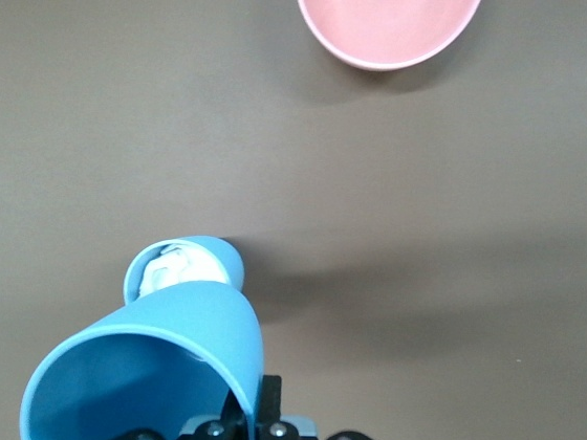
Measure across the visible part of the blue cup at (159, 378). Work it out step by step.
Actual size ≈ 7.1 cm
Edge pixels: (35, 372), (259, 384)
Size in the image = √((259 - 35)² + (384 - 372)²) = 224 px
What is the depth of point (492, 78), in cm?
34.1
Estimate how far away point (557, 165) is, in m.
0.347
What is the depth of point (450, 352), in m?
0.382
